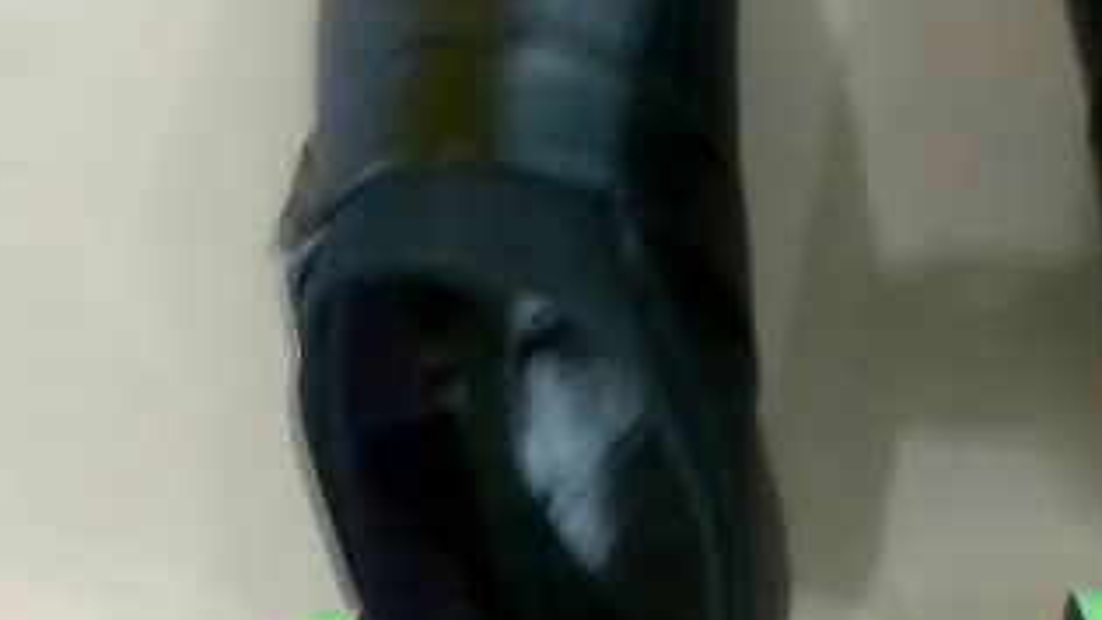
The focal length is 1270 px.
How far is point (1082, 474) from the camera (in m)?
0.255
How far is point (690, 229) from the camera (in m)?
0.195
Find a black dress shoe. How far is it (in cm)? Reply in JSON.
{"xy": [516, 218], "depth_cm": 17.4}
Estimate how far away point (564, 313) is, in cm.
17.4
